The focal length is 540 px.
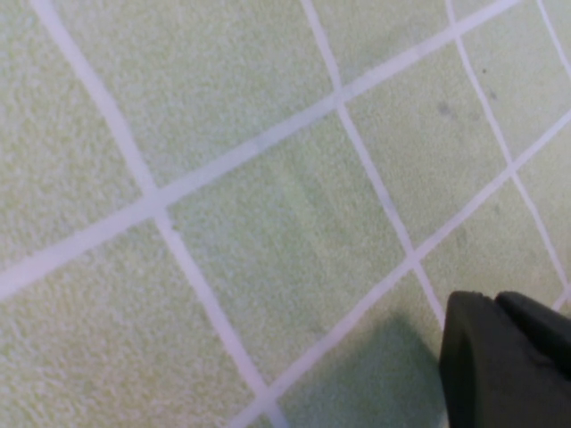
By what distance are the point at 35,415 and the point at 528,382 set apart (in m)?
0.071

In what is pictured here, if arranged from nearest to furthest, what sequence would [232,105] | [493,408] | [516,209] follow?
[493,408] < [232,105] < [516,209]

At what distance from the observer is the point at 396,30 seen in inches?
4.95

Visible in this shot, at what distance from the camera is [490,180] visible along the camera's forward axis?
0.141 metres

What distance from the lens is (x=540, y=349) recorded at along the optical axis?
92mm

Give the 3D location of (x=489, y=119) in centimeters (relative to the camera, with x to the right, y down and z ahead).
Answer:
(5.5, -2.7, 14.3)

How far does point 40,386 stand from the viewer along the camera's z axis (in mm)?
76

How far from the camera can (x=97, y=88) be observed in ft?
0.280

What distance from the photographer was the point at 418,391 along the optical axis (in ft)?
0.382

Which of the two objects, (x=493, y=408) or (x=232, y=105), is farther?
(x=232, y=105)

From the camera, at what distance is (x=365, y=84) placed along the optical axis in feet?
0.389

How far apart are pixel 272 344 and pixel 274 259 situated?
0.015 metres

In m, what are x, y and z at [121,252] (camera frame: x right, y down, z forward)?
(-0.025, 0.005, 0.084)

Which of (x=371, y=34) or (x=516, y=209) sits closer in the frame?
(x=371, y=34)

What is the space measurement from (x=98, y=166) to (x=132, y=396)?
0.036 m

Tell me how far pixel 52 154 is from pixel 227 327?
4.0 centimetres

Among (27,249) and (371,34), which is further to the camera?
(371,34)

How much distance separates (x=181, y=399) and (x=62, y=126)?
0.046m

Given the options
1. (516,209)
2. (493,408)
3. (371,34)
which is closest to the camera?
(493,408)

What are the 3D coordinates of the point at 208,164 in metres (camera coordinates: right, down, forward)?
(-0.013, -0.010, 0.094)

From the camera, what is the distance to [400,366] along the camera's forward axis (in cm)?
11.4

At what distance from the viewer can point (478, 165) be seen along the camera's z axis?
0.455 ft
